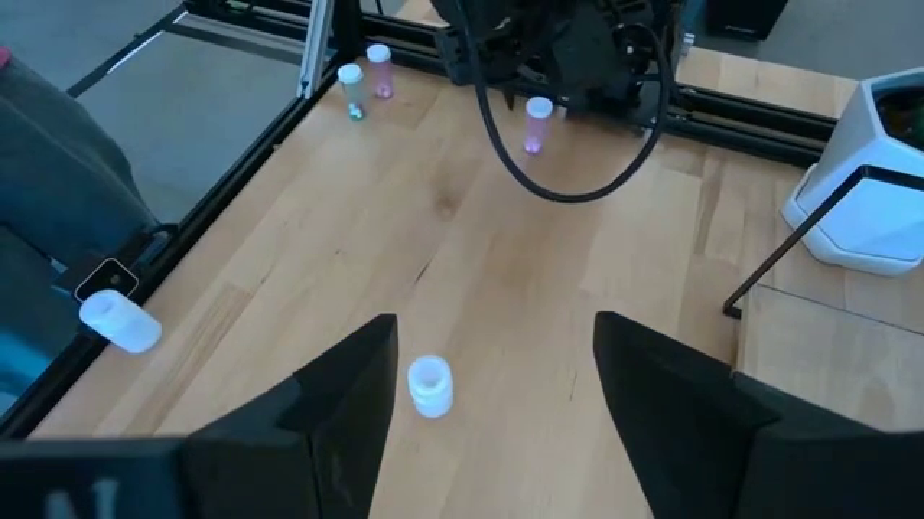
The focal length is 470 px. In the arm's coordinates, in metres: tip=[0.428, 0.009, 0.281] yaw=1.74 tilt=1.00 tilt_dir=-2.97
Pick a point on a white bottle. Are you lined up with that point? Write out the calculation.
White bottle: at (113, 316)
Going straight down, the gripper lands at: (477, 513)
Offset right in the picture ≈ -0.293 m
Offset up in the picture ≈ 0.132 m
Picture right, in the arm's axes = (cos(yaw), sin(yaw)) = (cos(1.74), sin(1.74)) = (-0.168, 0.986)
Picture up, in the arm's axes = (-sin(yaw), cos(yaw)) = (-0.986, -0.168)
Move = offset right × picture right + offset up × picture up = -0.293 × (-0.168, 0.986) + 0.132 × (-0.986, -0.168) = (-0.081, -0.311) m
Goal = tip + move = (0.428, 0.009) + (-0.081, -0.311) = (0.347, -0.302) m
Length of the move = √((-0.081)² + (-0.311)²) = 0.321 m
Lined up (within 0.02 m)? 0.321 ≥ 0.02, so no
